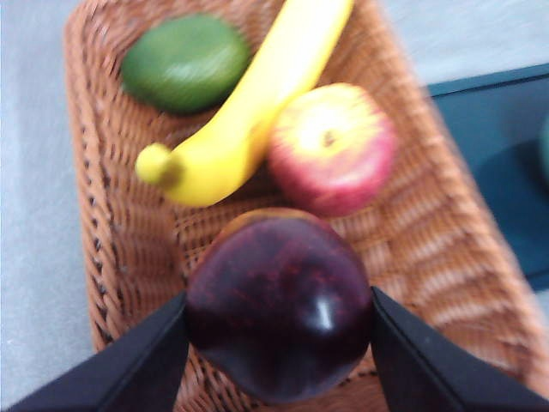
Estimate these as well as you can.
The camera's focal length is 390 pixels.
Q: i need the depth for the plum @ <276, 304>
A: 0.094 m
Q: is the red apple @ <333, 148> further away than 0.4 m from cam
Return a boolean.
A: False
Q: Looking at this photo, what's the depth of the green fruit @ <185, 63>?
A: 0.231 m
Q: How far do you reckon the green fruit @ <185, 63> is from the wicker basket @ <94, 222>?
A: 0.106 m
